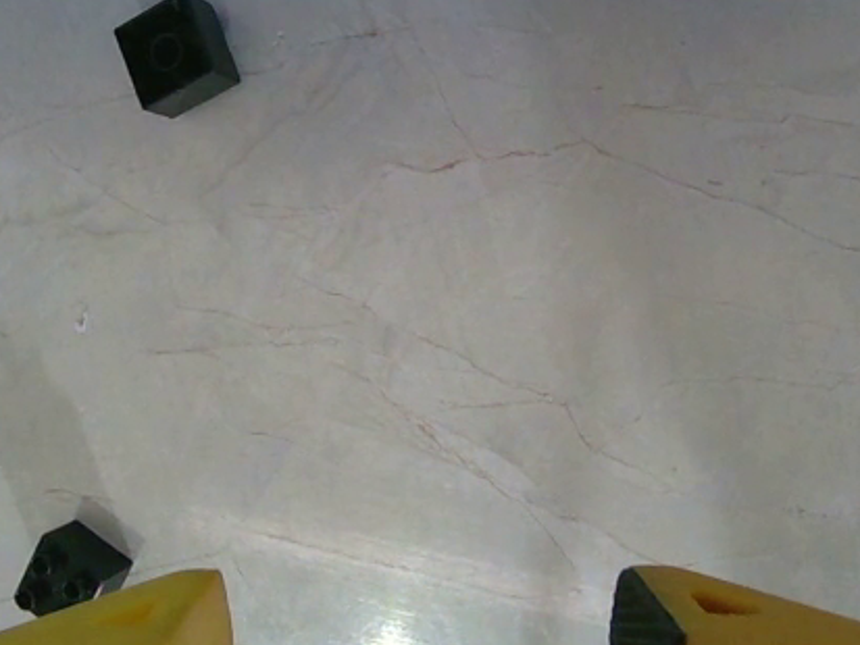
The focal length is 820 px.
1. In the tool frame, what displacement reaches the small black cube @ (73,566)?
130 mm left / 154 mm down / 165 mm forward
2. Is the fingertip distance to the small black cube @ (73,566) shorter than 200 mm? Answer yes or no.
no
